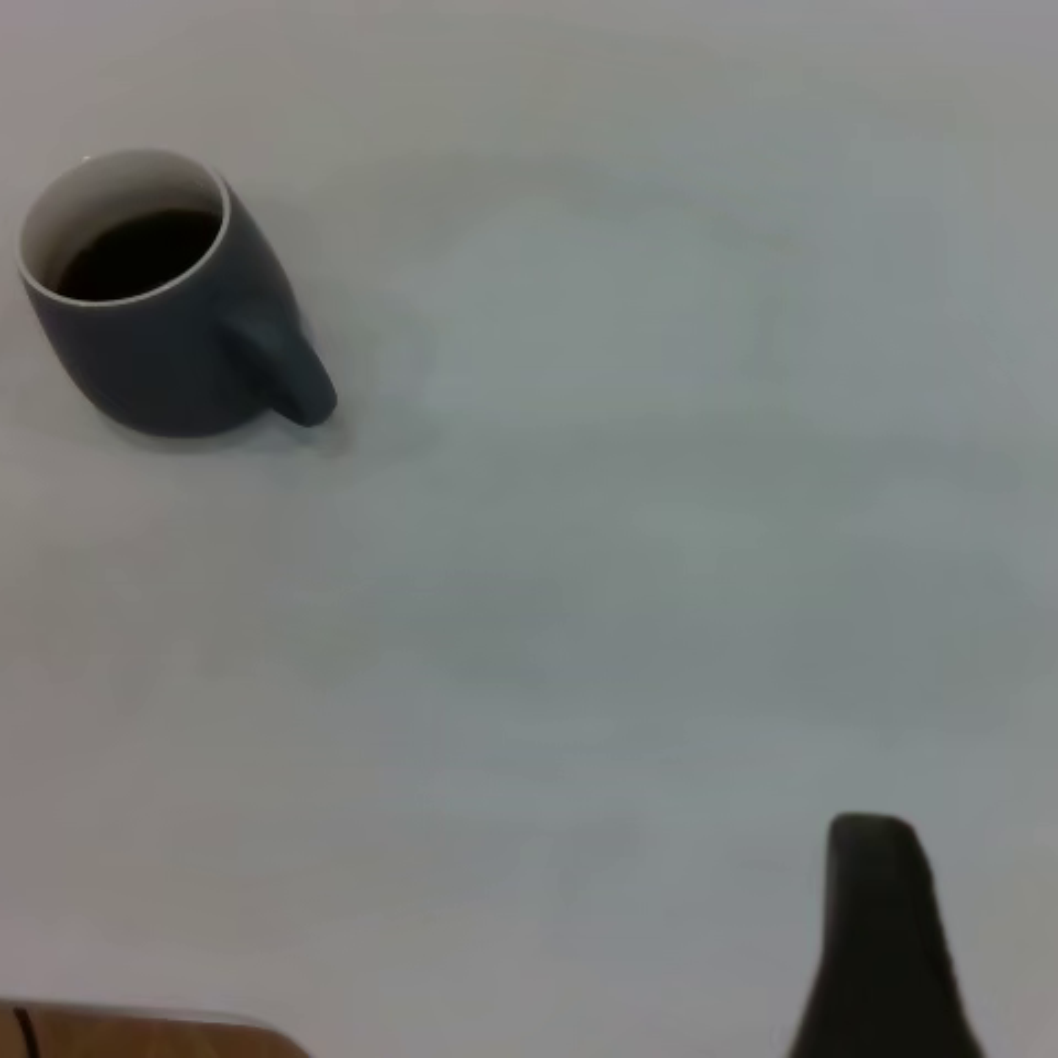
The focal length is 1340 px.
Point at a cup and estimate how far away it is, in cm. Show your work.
Pixel: (164, 355)
Edges: (93, 160), (228, 430)
Size in the image = √((228 - 93)² + (430 - 160)²) = 302 px
Actual size ≈ 11.3 cm
Depth = focal length · actual size / size in the image = 1340 · 11.3 / 302 = 50.1 cm
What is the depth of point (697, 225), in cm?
60.8
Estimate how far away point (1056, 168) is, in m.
0.622
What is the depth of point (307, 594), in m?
0.519
